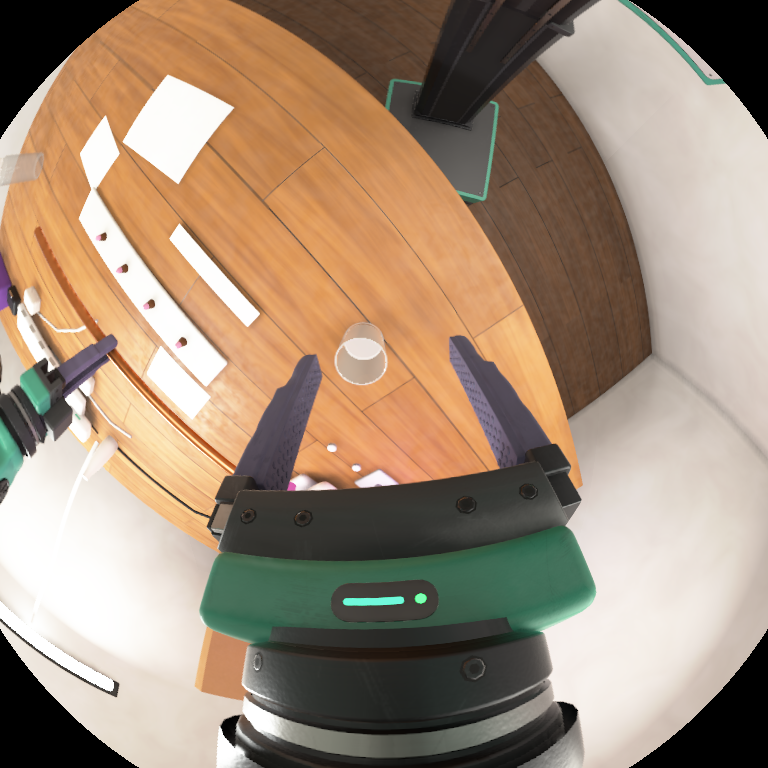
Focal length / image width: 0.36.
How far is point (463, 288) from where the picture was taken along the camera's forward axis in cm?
45.9

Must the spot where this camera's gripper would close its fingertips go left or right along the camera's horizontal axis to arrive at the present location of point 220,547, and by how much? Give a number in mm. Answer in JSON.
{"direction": "left", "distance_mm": 39}

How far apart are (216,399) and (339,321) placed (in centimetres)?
36.3

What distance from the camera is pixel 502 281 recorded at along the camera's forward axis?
45.0 cm

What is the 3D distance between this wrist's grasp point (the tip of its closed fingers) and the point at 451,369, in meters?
0.401

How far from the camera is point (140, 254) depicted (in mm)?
379

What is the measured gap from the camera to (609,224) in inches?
37.04

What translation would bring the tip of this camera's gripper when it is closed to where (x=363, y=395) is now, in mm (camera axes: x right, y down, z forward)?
(-43, 41, 405)

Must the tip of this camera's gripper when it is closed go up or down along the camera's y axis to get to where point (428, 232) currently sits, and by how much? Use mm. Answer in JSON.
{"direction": "up", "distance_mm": 237}

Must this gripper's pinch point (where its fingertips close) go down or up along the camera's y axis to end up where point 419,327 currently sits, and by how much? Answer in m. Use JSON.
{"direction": "up", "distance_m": 0.088}

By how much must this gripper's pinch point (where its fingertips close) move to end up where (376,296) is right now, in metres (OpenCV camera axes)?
(-0.013, -0.137, 0.299)

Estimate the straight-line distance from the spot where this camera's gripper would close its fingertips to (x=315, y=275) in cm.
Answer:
34.6

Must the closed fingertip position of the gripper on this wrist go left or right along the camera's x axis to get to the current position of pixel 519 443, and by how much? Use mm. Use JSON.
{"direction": "right", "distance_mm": 44}

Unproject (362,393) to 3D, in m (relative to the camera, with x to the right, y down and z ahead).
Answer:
(-0.045, 0.020, 0.570)

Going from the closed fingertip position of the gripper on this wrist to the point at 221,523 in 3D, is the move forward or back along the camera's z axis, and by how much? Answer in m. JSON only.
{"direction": "back", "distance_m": 0.104}

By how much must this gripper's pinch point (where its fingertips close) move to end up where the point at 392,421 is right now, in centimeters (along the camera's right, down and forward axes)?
(1.9, 10.1, 44.2)

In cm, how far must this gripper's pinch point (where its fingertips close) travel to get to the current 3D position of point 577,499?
13.1

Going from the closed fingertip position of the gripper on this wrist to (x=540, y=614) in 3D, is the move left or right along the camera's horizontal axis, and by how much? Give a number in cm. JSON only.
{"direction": "right", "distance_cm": 2.7}

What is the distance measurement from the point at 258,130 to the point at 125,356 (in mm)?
631

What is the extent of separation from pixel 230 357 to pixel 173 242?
10.87 inches
